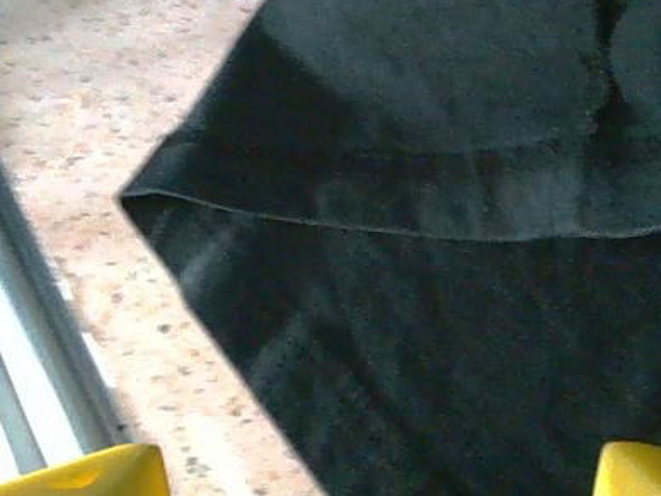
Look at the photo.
[request] What's nearer the camera in this picture, the t-shirt near (505,379) or the turned-over hem near (471,106)? Reply in plain English.
[reply] The t-shirt.
[request] How far does the camera sit from the spot at (600,333)? Reply in plain English.
[reply] It's 0.148 meters away.
[request] Find the distance between the turned-over hem near (471,106) and the t-shirt near (505,379). Reply in plain English.
[reply] Straight line: 0.072 meters.
[request] how far is the spot at (288,457) from the spot at (430,334) in real life
Reply in plain English.
[reply] I'd say 0.045 meters.
[request] Is the spot at (525,288) located more distant from the camera compared to the spot at (334,12)?
[reply] no
